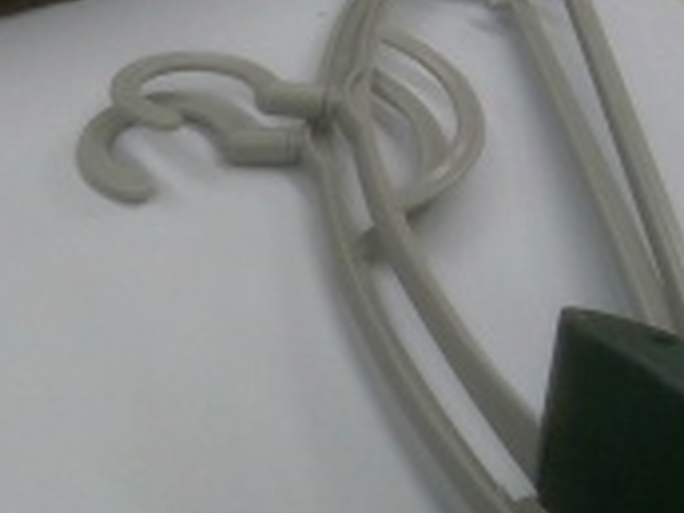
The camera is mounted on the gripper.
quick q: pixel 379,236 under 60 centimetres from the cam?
Yes.
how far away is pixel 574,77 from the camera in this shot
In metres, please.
Around 0.402 metres.
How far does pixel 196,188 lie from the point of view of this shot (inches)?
Around 12.3 inches.
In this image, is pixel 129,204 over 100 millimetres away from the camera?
Yes.
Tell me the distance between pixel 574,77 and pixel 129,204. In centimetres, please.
Around 20.7 centimetres.
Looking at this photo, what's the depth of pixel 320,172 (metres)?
Around 0.316 metres.
